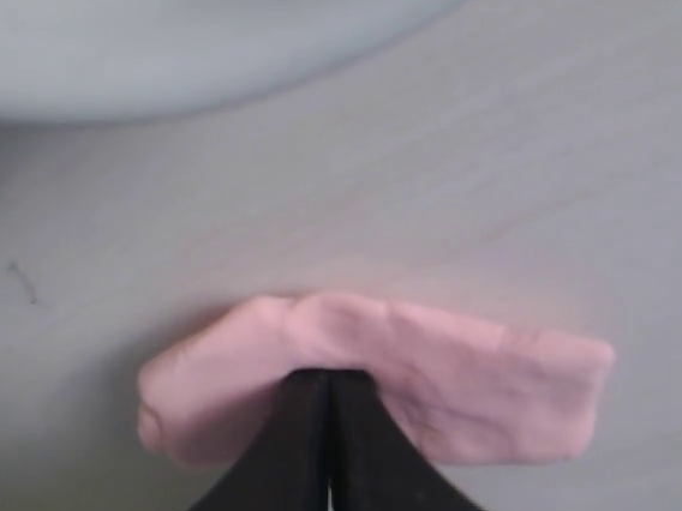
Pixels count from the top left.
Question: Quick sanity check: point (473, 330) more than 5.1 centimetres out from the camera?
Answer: yes

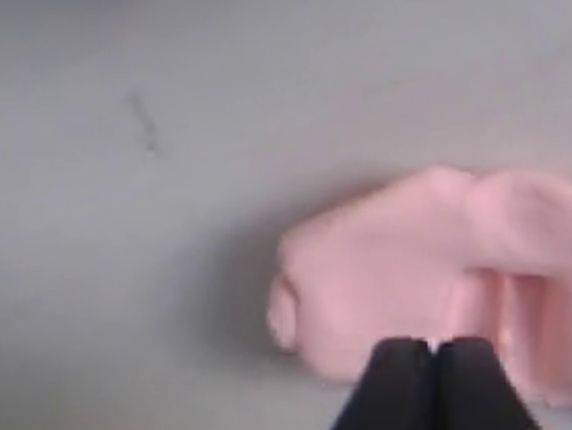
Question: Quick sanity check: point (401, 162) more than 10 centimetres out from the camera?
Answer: yes

